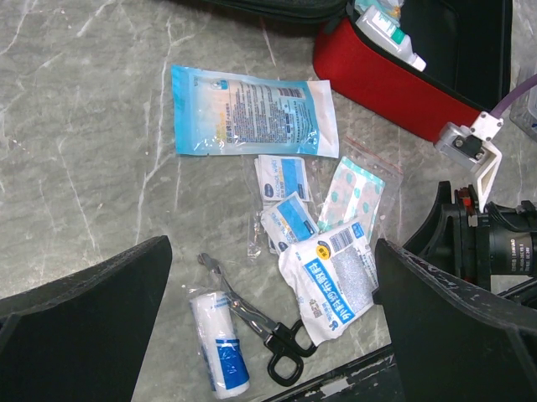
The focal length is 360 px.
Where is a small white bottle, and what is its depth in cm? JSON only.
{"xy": [377, 27], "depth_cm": 42.2}
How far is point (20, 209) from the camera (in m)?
0.284
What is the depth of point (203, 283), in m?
0.326
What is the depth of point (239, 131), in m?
0.363
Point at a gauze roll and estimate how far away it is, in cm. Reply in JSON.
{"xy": [221, 353], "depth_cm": 29.0}
